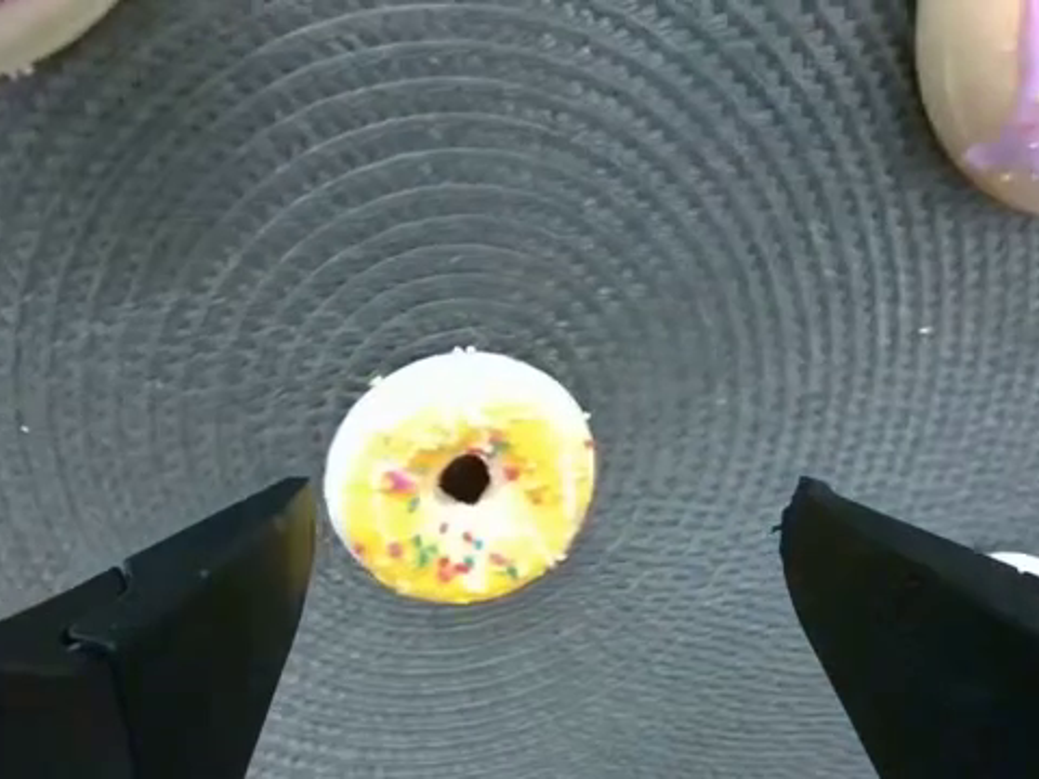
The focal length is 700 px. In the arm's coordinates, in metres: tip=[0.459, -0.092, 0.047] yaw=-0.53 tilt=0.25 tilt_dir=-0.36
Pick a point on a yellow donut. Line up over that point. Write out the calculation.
Yellow donut: pixel (459, 477)
Going straight down, the gripper lands at: (538, 489)
Error right in the picture ≈ -0.012 m
Error up in the picture ≈ 0.001 m
Picture right, in the arm's axes = (cos(yaw), sin(yaw)) = (cos(-0.53), sin(-0.53)) = (0.863, -0.506)
Picture up, in the arm's axes = (-sin(yaw), cos(yaw)) = (0.506, 0.863)
Move = error right * picture right + error up * picture up = -0.012 * (0.863, -0.506) + 0.001 * (0.506, 0.863) = (-0.010, 0.007) m
Target = tip + move = (0.459, -0.092) + (-0.010, 0.007) = (0.449, -0.085) m
Length of the move = sqrt((-0.010)^2 + 0.007^2) = 0.012 m
Lined up before moving (within 0.02 m)? 0.012 < 0.02, so yes
